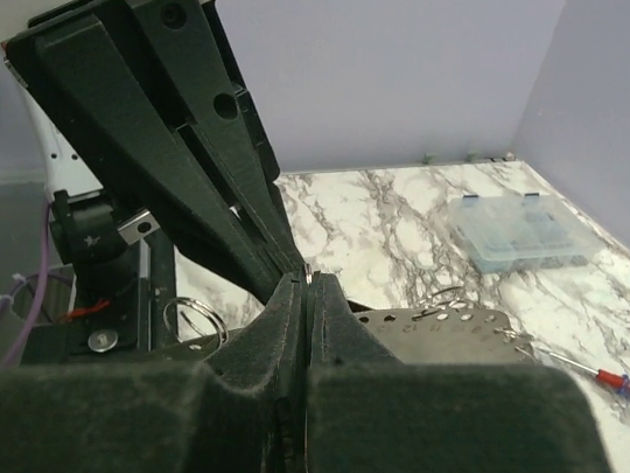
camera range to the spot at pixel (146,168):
6.0 in.
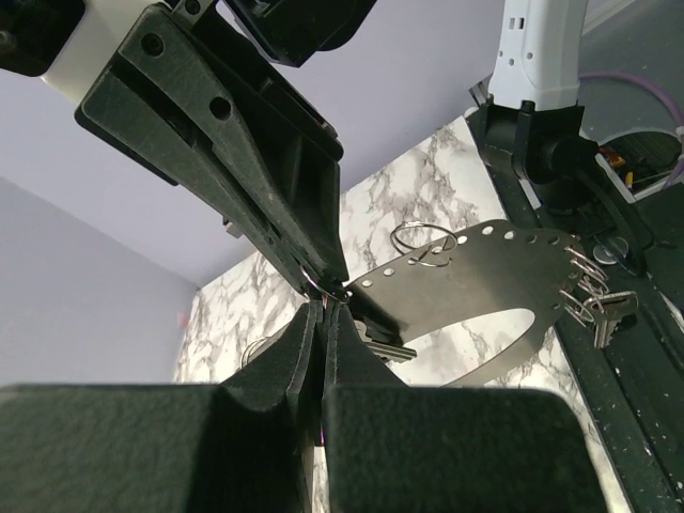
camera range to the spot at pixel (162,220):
34.0 in.
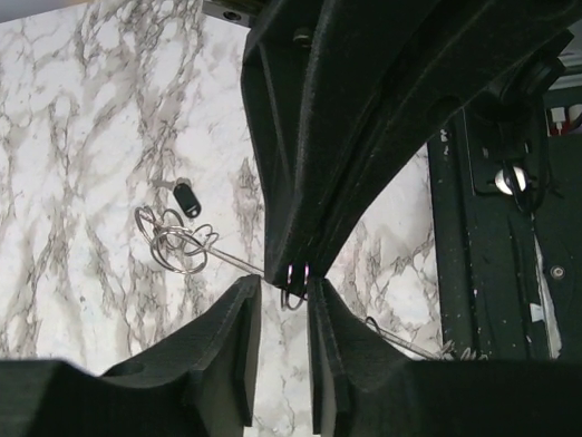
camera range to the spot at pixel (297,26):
4.8 in.
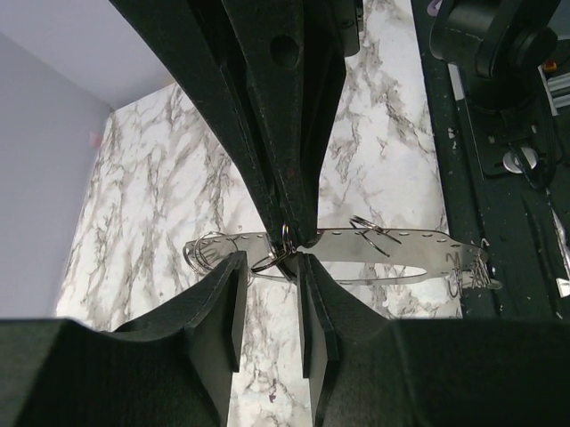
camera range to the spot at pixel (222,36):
3.8 in.
